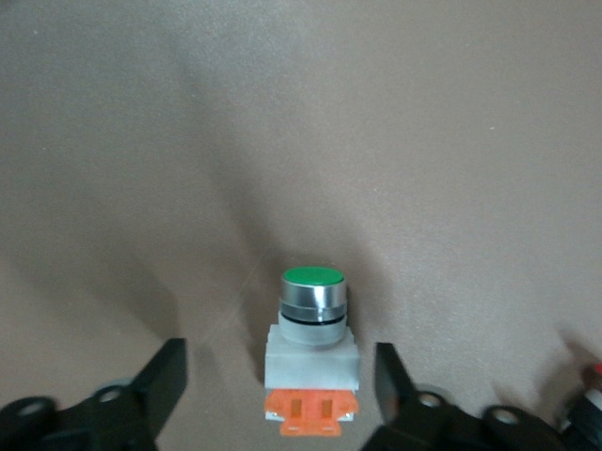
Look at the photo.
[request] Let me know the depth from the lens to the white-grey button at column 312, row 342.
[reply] 0.131 metres
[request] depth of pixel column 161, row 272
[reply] 0.158 metres
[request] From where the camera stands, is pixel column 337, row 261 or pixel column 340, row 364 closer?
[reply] pixel column 340, row 364
